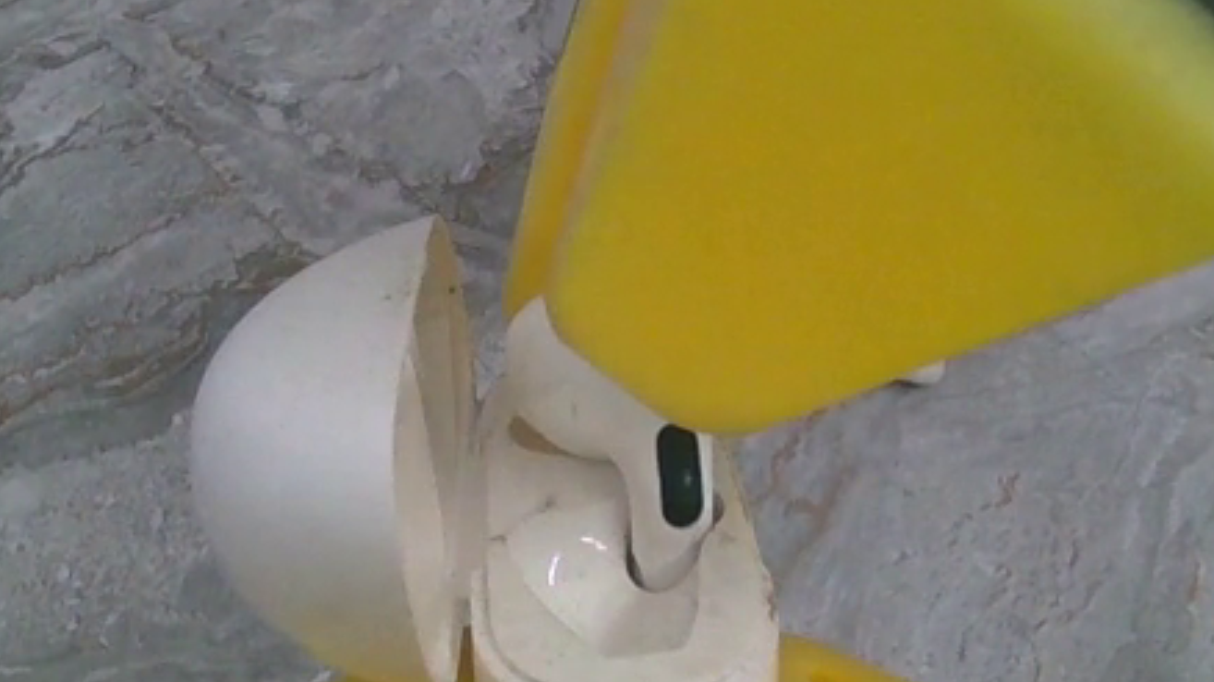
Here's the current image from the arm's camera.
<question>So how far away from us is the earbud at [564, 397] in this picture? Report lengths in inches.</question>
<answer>About 2.9 inches from the camera.</answer>
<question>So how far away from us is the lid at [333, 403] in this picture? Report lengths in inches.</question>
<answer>About 2.7 inches from the camera.</answer>
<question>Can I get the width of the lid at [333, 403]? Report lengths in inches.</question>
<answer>0.7 inches, roughly.</answer>
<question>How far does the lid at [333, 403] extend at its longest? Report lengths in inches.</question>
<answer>I'd put the lid at [333, 403] at 1.1 inches.</answer>
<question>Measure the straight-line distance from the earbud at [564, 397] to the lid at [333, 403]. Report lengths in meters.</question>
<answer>~0.015 meters</answer>
